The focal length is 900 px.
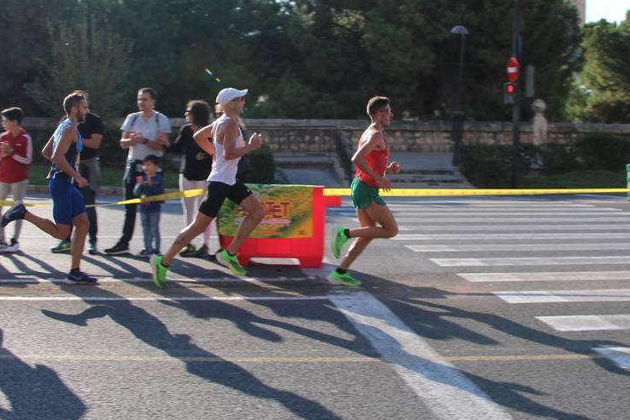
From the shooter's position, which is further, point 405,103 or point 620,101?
point 620,101

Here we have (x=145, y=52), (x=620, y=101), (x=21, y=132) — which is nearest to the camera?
(x=21, y=132)

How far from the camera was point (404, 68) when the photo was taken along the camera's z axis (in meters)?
30.5

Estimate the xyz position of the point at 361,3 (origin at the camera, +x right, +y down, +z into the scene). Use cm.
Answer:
(167, -734, 3180)

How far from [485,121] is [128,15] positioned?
13097 mm

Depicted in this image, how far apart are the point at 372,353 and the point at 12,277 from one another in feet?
13.8

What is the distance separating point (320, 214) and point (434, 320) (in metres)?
2.44

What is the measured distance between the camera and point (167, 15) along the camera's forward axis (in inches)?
1241

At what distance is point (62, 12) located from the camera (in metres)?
28.7

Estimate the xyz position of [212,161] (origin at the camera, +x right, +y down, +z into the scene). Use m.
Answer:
(-1.16, -0.55, 10.13)

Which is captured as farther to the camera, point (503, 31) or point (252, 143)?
point (503, 31)

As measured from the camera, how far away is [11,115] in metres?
10.1

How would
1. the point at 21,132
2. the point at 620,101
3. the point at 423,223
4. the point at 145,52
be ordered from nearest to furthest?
the point at 21,132, the point at 423,223, the point at 145,52, the point at 620,101

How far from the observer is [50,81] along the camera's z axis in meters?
28.2

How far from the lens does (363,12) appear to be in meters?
31.9

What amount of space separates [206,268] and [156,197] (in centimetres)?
97

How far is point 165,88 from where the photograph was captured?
3118 cm

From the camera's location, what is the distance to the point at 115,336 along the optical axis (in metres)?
6.69

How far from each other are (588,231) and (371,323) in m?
7.52

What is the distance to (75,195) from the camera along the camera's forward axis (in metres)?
8.52

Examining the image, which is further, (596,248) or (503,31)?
(503,31)

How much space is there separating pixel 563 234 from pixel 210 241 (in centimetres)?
529

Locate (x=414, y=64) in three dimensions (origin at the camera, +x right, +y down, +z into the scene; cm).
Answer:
(337, -496, 3049)
